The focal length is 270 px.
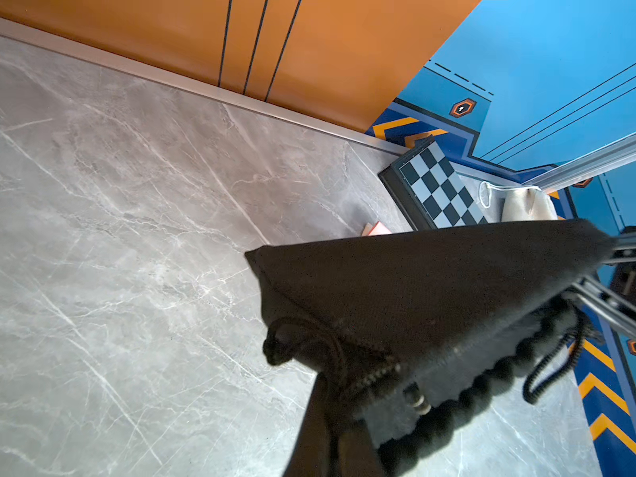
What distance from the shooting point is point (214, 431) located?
0.960 ft

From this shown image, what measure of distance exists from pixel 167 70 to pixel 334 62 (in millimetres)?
244

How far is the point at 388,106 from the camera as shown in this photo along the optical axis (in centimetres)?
47.3

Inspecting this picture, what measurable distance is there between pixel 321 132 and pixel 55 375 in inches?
17.01

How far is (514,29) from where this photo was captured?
1.137ft

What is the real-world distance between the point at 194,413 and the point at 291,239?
0.214 metres

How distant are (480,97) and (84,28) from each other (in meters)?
0.588

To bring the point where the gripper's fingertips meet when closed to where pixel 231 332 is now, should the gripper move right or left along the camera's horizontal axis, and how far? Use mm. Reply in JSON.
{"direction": "left", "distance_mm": 107}

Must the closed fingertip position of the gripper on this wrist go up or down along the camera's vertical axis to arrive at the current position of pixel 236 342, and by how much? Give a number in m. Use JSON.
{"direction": "down", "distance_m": 0.065}

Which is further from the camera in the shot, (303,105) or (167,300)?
(303,105)

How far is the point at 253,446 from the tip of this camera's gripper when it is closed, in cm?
27.6

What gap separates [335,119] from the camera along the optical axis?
503mm

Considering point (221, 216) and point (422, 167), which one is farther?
point (422, 167)

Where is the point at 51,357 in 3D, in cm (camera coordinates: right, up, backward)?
(-23.9, -10.1, -25.9)

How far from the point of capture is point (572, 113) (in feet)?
1.639

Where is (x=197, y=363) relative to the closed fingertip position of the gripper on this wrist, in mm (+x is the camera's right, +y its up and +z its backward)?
(-136, -78, -206)

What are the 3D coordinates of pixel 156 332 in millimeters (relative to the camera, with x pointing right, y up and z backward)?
(-169, -93, -295)

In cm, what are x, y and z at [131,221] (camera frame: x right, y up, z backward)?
(-20.6, 1.8, -31.2)

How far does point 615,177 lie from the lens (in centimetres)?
60.8

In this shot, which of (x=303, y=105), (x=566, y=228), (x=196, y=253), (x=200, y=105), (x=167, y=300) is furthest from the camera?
(x=303, y=105)

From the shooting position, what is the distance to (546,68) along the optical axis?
1.330 ft

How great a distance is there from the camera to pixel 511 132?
0.549 meters

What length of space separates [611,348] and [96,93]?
1.075 m

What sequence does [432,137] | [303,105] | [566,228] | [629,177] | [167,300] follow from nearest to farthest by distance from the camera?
1. [566,228]
2. [167,300]
3. [303,105]
4. [432,137]
5. [629,177]

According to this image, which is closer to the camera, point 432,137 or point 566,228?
point 566,228

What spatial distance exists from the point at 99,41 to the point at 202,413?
0.447 meters

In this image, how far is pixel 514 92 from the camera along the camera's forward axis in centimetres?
45.1
